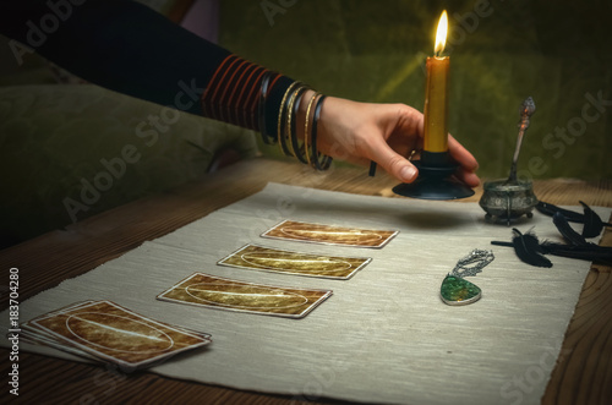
Query: The black candlestick holder or the spot at pixel [369, 6], farther from camera?
Result: spot at pixel [369, 6]
Query: How far away does the metal inkwell stand sit from the point where this was shot in feet? Just the number.
Result: 3.3
Query: Camera-to-candle near [437, 93] range in feet? Just the number.
Result: 3.3
Query: Need depth of the spot at pixel [21, 110] from the camera. Use feet. Just the number.
Result: 4.4
